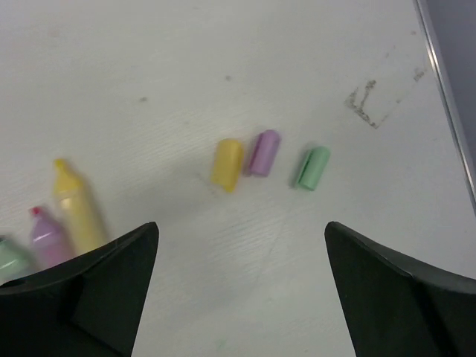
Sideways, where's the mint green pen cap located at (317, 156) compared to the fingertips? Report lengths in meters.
0.067 meters to the right

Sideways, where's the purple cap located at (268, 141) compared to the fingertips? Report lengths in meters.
0.023 meters to the right

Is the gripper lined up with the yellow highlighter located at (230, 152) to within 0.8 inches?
No

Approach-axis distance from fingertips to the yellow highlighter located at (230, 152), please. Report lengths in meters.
0.093 meters

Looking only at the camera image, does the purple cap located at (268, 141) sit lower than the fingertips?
No

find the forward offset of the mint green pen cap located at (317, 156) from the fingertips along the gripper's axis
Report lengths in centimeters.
10.4 centimeters

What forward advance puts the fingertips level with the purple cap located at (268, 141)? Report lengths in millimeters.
107 millimeters

